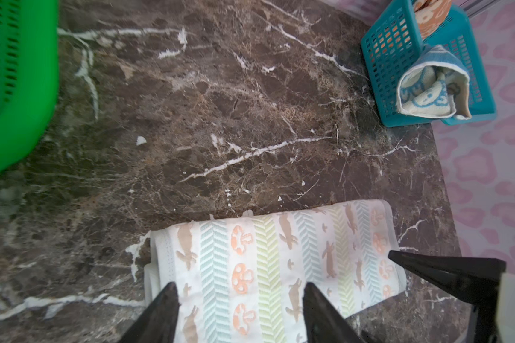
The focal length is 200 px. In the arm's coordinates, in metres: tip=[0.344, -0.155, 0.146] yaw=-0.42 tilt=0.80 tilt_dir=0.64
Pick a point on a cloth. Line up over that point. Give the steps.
Cloth: pixel (433, 90)
Spot straight below the gripper: (183, 259)
Error right in the picture: about 0.358 m
Error up in the picture: about 0.222 m
Picture right, in the arm's axes = (cos(yaw), sin(yaw)) = (cos(-0.42), sin(-0.42)) = (0.913, -0.408)
Picture up, in the arm's axes = (-sin(yaw), cos(yaw)) = (0.408, 0.913)
Move = error right * picture right + error up * picture up = 0.358 * (0.913, -0.408) + 0.222 * (0.408, 0.913) = (0.417, 0.057) m
Target = tip + move = (0.344, -0.155) + (0.417, 0.057) = (0.761, -0.098) m
Length of the move = sqrt(0.417^2 + 0.057^2) = 0.421 m
Lined up already (within 0.02 m)? 0.421 >= 0.02, so no
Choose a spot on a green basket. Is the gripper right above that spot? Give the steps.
Green basket: pixel (8, 30)
Spot straight below the gripper: (183, 259)
Error right in the picture: about -0.159 m
Error up in the picture: about 0.189 m
Picture right, in the arm's axes = (cos(yaw), sin(yaw)) = (cos(-0.42), sin(-0.42)) = (0.913, -0.408)
Picture up, in the arm's axes = (-sin(yaw), cos(yaw)) = (0.408, 0.913)
Move = error right * picture right + error up * picture up = -0.159 * (0.913, -0.408) + 0.189 * (0.408, 0.913) = (-0.068, 0.237) m
Target = tip + move = (0.344, -0.155) + (-0.068, 0.237) = (0.276, 0.082) m
Length of the move = sqrt((-0.068)^2 + 0.237^2) = 0.247 m
Lined up (within 0.02 m)? 0.247 >= 0.02, so no
